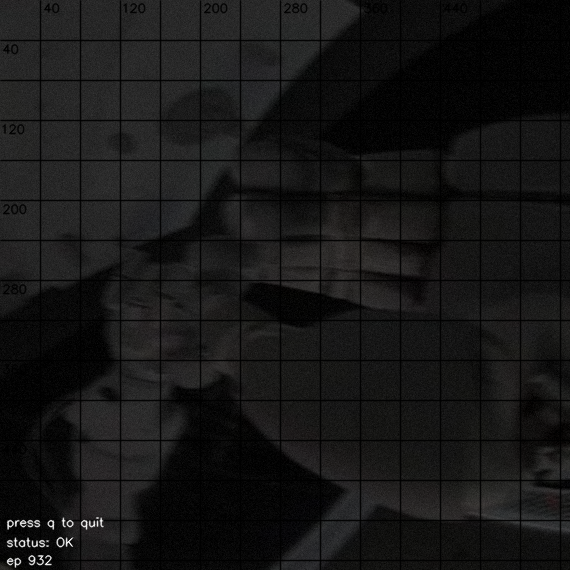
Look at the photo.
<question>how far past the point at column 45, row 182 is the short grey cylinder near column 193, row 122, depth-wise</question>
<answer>approximately 3.4 centimetres</answer>
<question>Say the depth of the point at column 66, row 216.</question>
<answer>approximately 20.5 centimetres</answer>
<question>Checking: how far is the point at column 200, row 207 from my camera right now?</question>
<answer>approximately 42.7 centimetres</answer>
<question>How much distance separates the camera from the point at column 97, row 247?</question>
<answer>approximately 28.9 centimetres</answer>
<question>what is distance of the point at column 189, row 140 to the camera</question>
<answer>approximately 21.2 centimetres</answer>
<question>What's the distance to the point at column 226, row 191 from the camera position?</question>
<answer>approximately 43.0 centimetres</answer>
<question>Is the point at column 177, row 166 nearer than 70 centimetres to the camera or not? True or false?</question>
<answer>true</answer>
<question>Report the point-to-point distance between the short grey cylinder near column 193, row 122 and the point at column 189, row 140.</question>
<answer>approximately 2.3 centimetres</answer>
